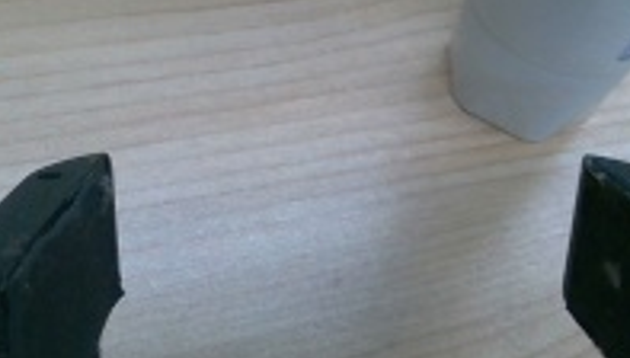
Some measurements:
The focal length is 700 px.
The image puts the point at (430, 14) at a depth of 17 cm.
With the point at (484, 330) set to zero depth, the point at (350, 100) sits at 2 cm.
Depth comparison of the point at (599, 244) and the point at (145, 155): the farther is the point at (145, 155).
